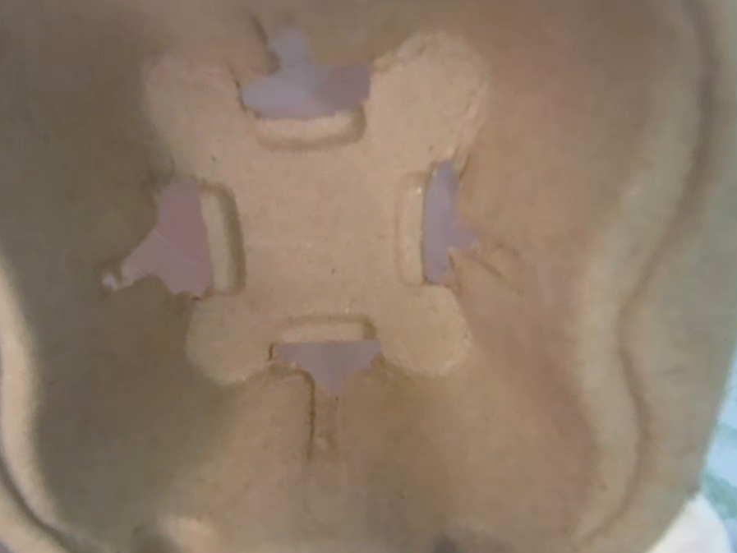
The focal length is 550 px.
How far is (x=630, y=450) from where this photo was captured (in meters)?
0.076

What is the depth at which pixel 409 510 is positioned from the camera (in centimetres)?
9.0

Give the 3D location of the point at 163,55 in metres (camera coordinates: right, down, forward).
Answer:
(-0.030, -0.030, 0.081)

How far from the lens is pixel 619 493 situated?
0.252ft

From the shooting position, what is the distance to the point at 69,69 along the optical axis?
0.072 m

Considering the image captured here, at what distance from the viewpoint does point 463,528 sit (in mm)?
89

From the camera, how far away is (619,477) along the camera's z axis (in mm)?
76

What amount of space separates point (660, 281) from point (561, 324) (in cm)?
1.3

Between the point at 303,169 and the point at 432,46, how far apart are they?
0.087ft

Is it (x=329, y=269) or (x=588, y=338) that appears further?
(x=329, y=269)

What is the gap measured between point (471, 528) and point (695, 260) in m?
0.050

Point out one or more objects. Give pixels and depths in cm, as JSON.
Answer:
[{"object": "moulded pulp cup carrier", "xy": [324, 239], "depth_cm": 10.2}]

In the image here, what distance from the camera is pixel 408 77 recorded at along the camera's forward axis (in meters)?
0.089

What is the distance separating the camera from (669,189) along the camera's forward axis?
6.6 cm

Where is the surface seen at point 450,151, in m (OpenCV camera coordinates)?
(0.013, -0.019, 0.095)

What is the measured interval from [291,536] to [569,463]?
45 mm

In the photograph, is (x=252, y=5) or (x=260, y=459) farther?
(x=260, y=459)

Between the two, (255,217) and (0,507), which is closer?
(0,507)
